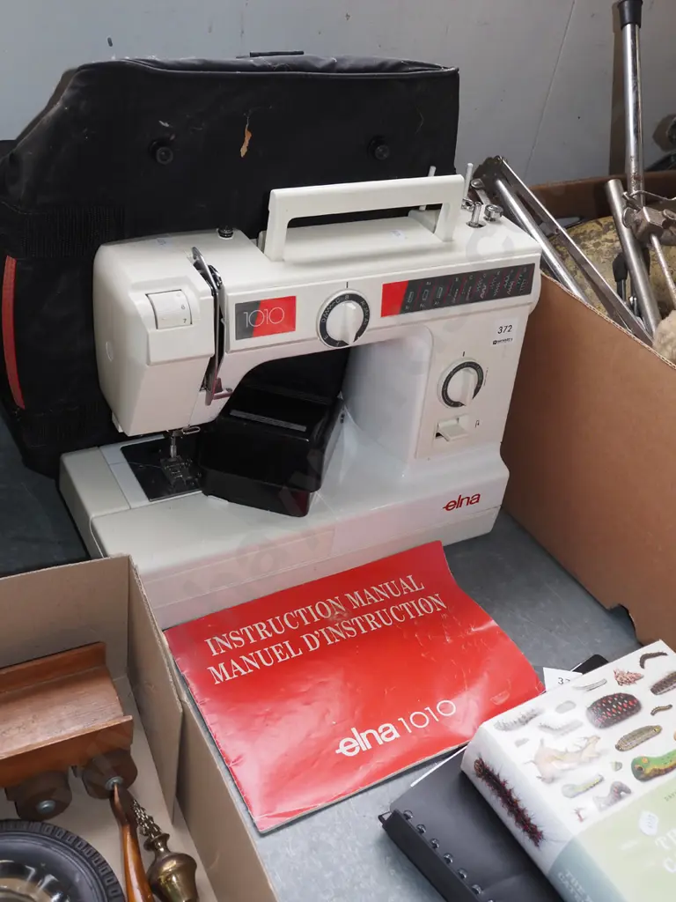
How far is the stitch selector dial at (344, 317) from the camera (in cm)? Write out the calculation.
Opposite edges: (344, 292), (344, 347)
True size: about 4.2 cm
Size in pixels = 347 - 292 = 55 px
Focal length: about 940 px
Distance from the camera = focal length * true size / size in pixels = 940 * 4.2 / 55 = 71.8 cm
